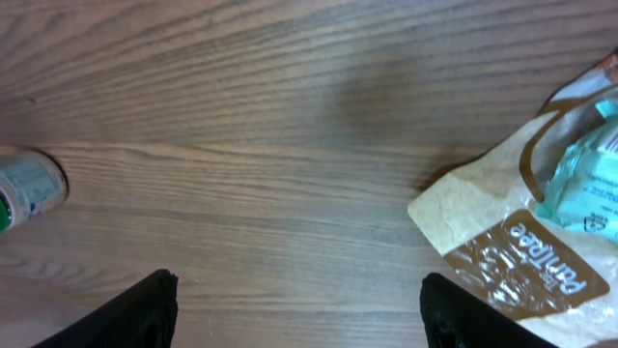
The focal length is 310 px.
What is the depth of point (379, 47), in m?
0.223
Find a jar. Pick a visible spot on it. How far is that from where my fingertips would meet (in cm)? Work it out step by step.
Where the fingertips would meet: at (305, 288), depth: about 9.5 cm
Jar: at (33, 182), depth: about 30.9 cm
Ahead = object depth - fingertip depth = 30.9 - 9.5 = 21.4 cm
Right of the fingertips: about -27.2 cm
Down from the fingertips: about -2.5 cm
Straight-line distance = sqrt(ahead^2 + right^2 + down^2) = sqrt(21.4^2 + (-27.2)^2 + (-2.5)^2) = 34.7 cm
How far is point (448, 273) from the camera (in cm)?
27.6
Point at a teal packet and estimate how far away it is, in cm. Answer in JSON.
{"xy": [577, 207], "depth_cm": 17.7}
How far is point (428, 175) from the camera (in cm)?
24.8
